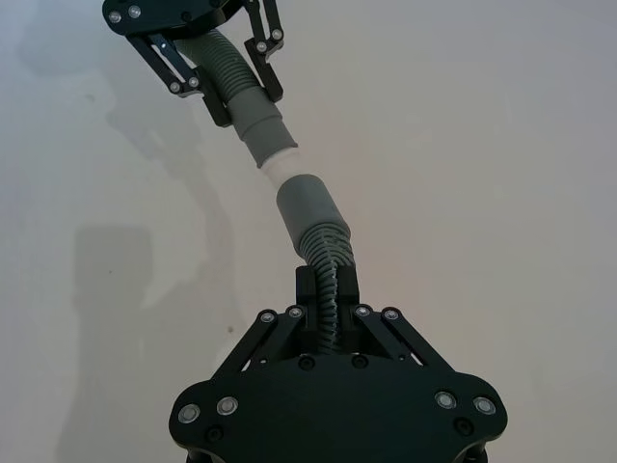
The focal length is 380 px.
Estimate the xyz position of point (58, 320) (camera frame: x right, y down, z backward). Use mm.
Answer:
(-175, 62, -260)

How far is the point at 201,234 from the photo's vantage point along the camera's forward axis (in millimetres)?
345

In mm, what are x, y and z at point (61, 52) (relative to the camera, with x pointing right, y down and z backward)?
(-230, -165, -346)

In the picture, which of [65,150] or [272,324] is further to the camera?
[65,150]

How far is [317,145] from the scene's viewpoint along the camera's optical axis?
0.44 m

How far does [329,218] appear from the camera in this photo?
17.5 centimetres

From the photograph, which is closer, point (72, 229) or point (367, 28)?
point (72, 229)

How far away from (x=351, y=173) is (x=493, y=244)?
0.17 metres

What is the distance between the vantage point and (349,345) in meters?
0.15

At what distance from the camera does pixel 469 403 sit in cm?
10.9

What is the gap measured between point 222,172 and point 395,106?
0.735ft

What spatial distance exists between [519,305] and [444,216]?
0.392 ft

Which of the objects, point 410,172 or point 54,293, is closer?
point 54,293

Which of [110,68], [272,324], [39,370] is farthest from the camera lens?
[110,68]

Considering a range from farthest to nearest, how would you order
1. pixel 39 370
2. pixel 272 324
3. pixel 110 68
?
1. pixel 110 68
2. pixel 39 370
3. pixel 272 324

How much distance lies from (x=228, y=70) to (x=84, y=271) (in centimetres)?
18.3

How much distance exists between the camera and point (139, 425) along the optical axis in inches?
9.96

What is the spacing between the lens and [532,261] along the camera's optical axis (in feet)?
1.33

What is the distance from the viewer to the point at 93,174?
0.31m

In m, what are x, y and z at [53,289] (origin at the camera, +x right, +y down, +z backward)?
(-0.182, 0.041, -0.266)

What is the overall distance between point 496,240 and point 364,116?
206 mm

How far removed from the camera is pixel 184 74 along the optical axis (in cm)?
19.9

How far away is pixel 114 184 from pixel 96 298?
99mm
